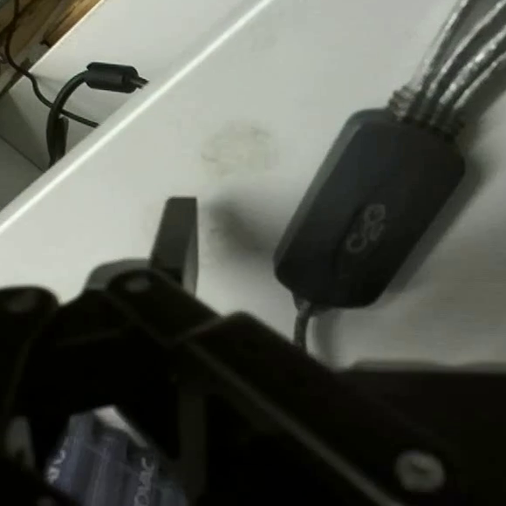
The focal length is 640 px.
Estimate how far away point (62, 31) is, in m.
0.574
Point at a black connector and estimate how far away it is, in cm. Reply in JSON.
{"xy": [394, 167], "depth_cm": 14.4}
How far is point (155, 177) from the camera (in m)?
0.157
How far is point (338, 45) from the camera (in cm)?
14.0
